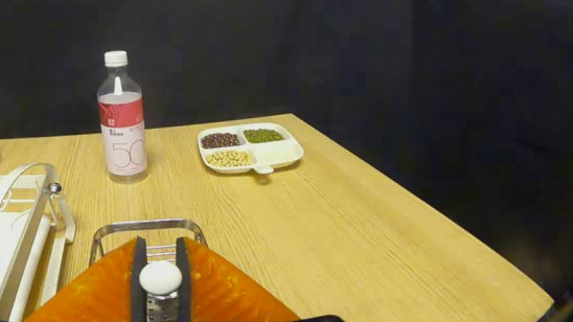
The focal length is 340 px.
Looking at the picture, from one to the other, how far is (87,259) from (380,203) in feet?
1.143

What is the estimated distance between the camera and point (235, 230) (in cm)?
37.0

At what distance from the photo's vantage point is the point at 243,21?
65.6cm

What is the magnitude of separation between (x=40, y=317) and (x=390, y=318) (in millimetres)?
276

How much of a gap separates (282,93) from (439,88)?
0.363 meters

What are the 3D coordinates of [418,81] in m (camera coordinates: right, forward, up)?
(0.301, 0.695, 0.175)

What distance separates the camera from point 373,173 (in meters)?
0.516

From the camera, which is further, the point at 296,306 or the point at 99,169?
the point at 99,169

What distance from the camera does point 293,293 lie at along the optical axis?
0.294m

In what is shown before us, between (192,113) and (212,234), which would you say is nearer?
(212,234)

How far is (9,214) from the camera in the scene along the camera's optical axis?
0.297 m

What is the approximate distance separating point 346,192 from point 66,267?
1.140ft

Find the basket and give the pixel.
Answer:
[150,229]

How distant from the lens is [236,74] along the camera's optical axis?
27.98 inches

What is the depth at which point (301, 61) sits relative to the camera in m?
0.759

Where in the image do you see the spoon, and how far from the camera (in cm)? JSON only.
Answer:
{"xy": [160, 278], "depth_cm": 10.7}

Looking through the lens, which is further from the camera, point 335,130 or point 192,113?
point 335,130

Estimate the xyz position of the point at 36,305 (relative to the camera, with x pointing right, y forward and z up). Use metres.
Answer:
(-0.186, 0.208, -0.154)

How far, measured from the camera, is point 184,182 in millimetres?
451
